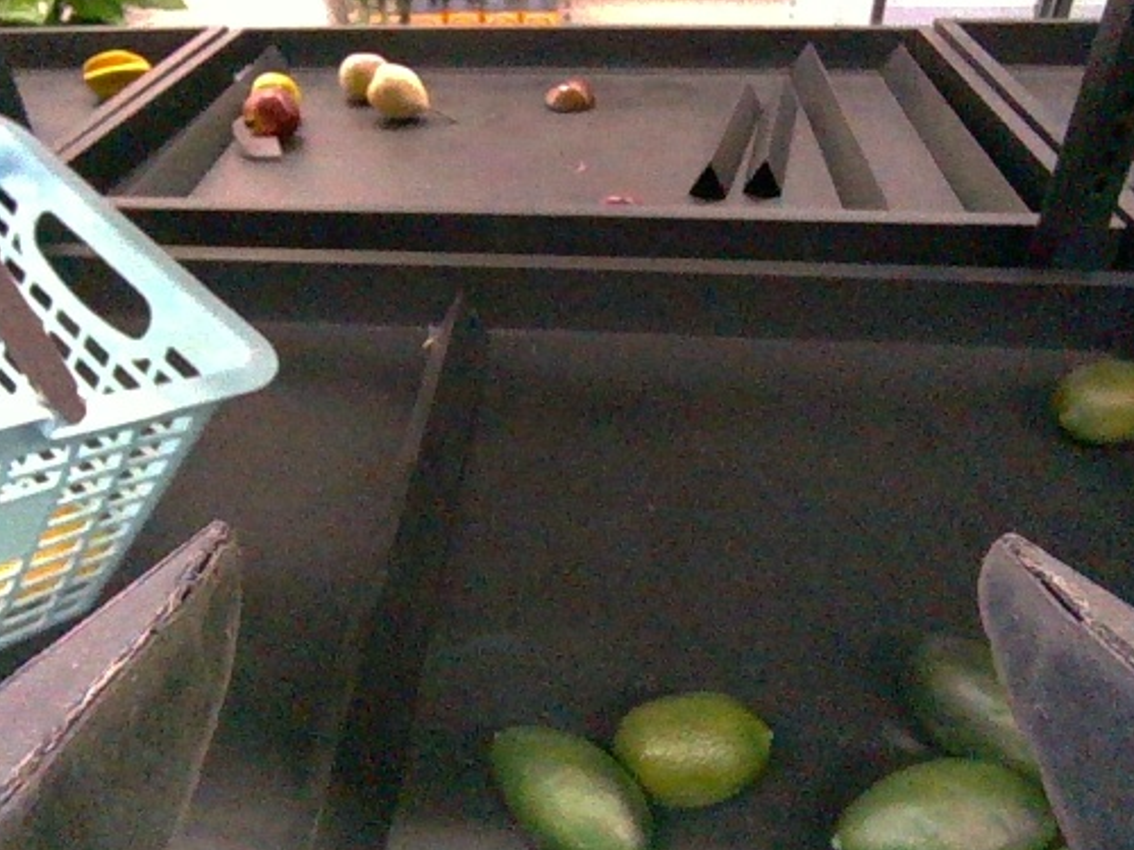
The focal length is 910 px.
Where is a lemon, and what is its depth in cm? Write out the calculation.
Location: (695, 746)
Opposite edges: (646, 791), (736, 701)
Span in pixels = √((736 − 646)² + (791 − 701)²) = 127 px
Physical span ≈ 6.8 cm
Depth = focal length × physical span ÷ span in pixels = 910 × 6.8 ÷ 127 = 48.7 cm
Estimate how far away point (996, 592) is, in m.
0.097
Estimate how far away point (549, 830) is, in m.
0.441
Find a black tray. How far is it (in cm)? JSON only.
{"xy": [740, 474], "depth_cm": 71.4}
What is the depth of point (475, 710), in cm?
53.9
